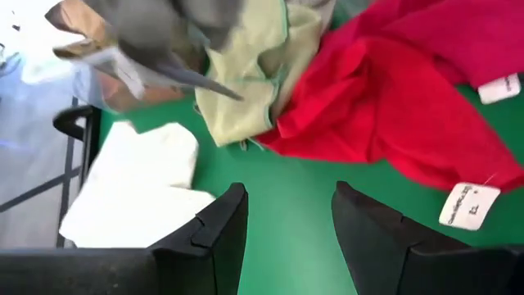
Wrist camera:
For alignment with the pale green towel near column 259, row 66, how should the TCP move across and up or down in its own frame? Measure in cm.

1.8 centimeters to the left; 3.9 centimeters up

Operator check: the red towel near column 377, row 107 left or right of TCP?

right

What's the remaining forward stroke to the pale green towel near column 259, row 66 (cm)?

28.6 centimeters

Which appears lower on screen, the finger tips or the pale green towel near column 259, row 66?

the finger tips

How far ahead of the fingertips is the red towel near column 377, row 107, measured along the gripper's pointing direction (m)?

0.202 meters

